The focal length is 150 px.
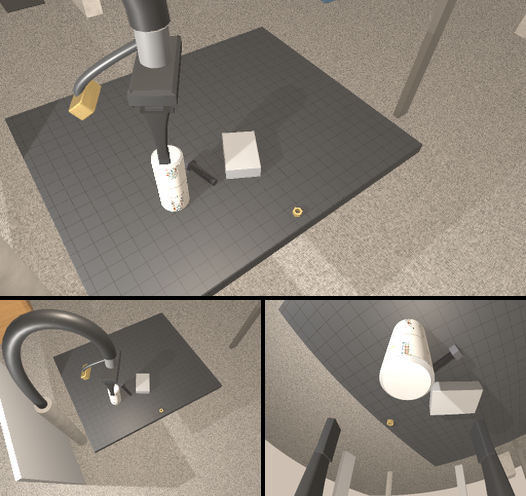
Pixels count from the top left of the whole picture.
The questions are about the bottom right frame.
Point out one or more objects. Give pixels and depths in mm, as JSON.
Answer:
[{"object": "can", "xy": [407, 363], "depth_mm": 128}, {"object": "nut", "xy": [390, 422], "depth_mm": 391}, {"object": "bolt", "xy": [448, 358], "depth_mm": 243}, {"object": "box", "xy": [454, 397], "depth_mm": 289}]

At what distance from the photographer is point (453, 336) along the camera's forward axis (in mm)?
234

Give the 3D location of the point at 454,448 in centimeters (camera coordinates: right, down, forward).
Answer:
(19.9, 17.9, 49.0)

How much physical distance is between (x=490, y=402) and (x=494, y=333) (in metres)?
0.18

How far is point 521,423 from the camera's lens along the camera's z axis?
1.272ft

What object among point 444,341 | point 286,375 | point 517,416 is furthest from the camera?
point 286,375

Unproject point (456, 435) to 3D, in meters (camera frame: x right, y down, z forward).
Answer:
(0.184, 0.119, 0.434)

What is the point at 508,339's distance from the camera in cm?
21.9

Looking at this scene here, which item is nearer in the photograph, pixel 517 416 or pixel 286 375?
pixel 517 416

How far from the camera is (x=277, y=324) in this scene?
988 mm

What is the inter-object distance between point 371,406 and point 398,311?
0.23 m

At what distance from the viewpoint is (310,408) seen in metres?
1.71

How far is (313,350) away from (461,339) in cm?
28.5

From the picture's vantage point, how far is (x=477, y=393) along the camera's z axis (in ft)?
0.91

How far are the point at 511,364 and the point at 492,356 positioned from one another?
57 mm

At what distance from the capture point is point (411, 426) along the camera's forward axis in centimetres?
41.2

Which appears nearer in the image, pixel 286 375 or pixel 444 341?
pixel 444 341

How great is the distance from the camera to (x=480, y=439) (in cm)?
9.6
